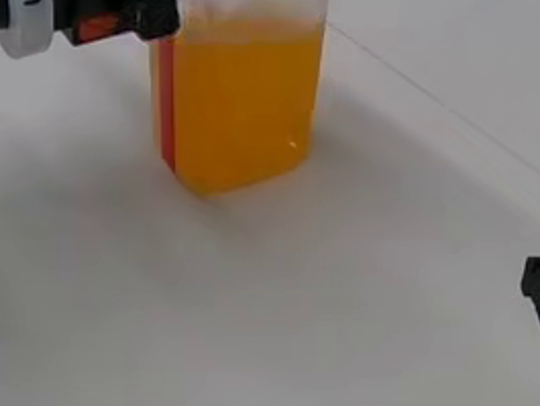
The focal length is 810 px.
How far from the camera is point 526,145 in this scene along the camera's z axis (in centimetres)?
33.6

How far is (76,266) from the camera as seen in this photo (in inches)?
10.70

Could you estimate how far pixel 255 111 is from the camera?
287mm

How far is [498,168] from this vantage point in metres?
0.325

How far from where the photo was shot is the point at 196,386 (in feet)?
0.785

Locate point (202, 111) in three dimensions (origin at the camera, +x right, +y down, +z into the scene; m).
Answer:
(-0.024, -0.032, 0.280)

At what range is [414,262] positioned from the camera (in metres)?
0.284

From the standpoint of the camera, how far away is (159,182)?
0.306 meters

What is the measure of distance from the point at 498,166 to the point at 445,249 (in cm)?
5.5

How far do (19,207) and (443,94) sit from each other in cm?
18.8

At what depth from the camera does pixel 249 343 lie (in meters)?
0.253

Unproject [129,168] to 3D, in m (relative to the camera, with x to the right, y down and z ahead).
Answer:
(-0.055, -0.014, 0.312)

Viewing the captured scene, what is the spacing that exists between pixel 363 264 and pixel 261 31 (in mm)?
86

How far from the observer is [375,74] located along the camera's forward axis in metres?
0.370

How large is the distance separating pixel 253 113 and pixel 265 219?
0.039m

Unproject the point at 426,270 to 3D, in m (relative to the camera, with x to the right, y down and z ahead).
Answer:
(0.052, 0.023, 0.281)

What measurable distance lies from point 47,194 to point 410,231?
0.134 metres

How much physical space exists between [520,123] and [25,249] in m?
0.208
